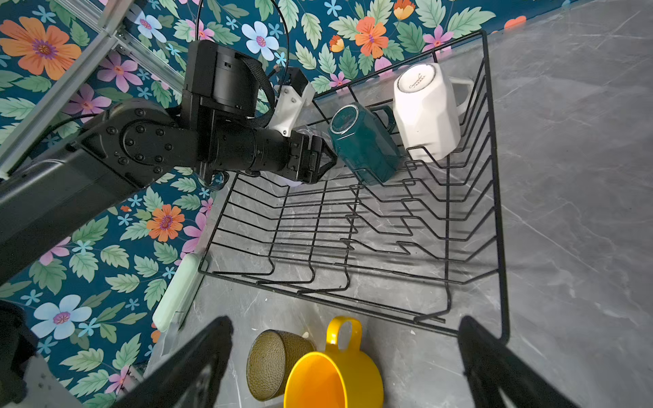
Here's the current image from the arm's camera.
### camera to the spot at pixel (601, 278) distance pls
About 23 centimetres.

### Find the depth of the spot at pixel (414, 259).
About 33 centimetres.

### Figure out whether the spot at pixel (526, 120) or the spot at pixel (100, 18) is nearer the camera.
The spot at pixel (526, 120).

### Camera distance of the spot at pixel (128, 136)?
About 20 centimetres.

